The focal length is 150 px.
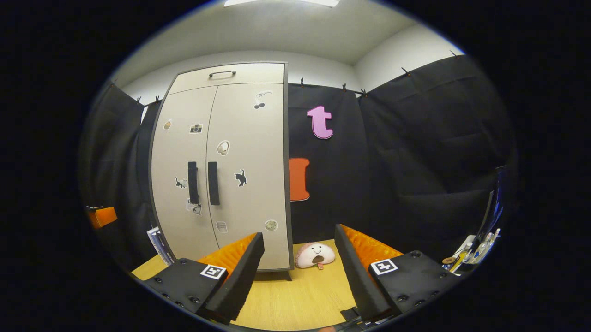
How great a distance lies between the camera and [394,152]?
0.854 m

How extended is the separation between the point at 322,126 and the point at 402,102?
63.8 centimetres

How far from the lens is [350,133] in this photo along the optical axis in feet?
3.556

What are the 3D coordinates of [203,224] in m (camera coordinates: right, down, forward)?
(-0.333, 0.222, 0.415)

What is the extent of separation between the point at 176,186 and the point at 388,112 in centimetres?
131.3

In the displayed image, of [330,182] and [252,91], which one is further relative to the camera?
[330,182]

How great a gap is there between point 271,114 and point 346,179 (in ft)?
2.675

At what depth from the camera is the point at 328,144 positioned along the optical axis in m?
1.052

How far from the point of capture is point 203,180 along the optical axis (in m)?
0.421

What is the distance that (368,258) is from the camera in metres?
0.081

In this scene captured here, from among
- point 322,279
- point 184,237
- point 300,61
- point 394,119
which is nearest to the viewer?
point 184,237

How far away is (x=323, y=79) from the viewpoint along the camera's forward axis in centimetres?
168.7

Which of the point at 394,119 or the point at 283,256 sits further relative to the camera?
the point at 394,119

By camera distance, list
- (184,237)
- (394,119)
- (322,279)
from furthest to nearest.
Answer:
(394,119)
(322,279)
(184,237)

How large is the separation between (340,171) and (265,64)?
918 millimetres

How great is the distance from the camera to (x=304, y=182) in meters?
1.017

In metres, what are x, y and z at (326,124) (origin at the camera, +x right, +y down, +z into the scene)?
(0.226, -0.394, 1.060)

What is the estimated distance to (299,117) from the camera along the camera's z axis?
1.020m

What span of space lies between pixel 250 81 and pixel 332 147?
77.3 centimetres

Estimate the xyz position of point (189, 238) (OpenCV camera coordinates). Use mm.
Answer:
(-412, 300, 395)

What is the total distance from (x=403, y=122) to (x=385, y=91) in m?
0.333

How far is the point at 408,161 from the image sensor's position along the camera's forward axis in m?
0.740
